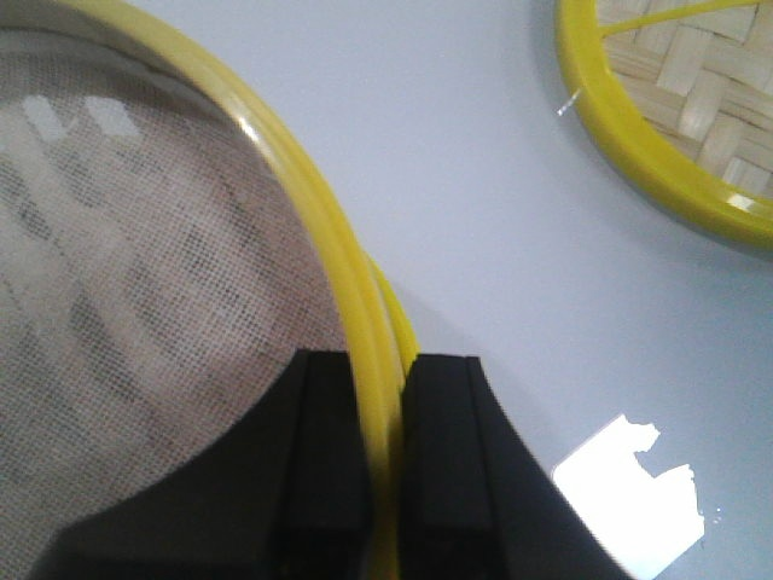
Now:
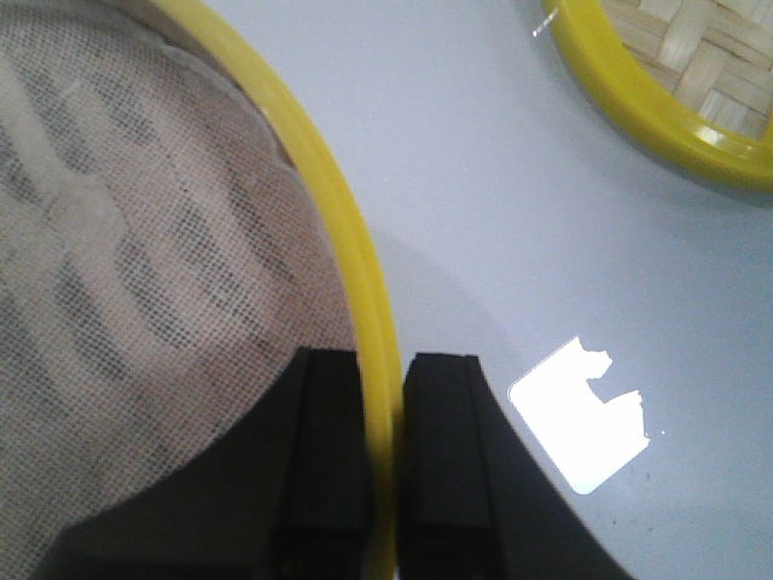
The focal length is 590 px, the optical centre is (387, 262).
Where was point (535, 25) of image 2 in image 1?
[559, 105]
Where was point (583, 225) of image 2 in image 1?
[617, 292]
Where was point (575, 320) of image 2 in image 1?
[616, 389]
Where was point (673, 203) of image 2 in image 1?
[706, 269]
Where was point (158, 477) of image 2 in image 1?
hidden
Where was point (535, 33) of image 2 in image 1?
[560, 112]
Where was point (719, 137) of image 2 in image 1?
[746, 202]
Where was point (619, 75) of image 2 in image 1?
[640, 146]
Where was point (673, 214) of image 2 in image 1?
[707, 279]
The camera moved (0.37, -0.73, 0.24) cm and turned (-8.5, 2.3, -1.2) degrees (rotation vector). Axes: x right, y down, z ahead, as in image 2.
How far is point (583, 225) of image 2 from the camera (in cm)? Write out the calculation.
Same point in image 1: (617, 292)
Lens distortion: small
Without the rotation = (617, 292) rotated by (8.5, -2.3, 1.2) degrees = (591, 209)
Disparity in y = 209 - 225 = -16 px
Pixels from centre = 209 - 262 = -53 px
Depth = (focal length * move down - pixels from centre * move ahead) / disparity = (590 * (-0.73) - (-53) * 0.24) / (-16) = (-430.7 - (-12.72)) / (-16) = -417.98 / (-16) = 26.1 cm
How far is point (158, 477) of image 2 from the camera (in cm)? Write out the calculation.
Same point in image 1: hidden, so can't triangulate
Depth by eye ≈ 13.5 cm
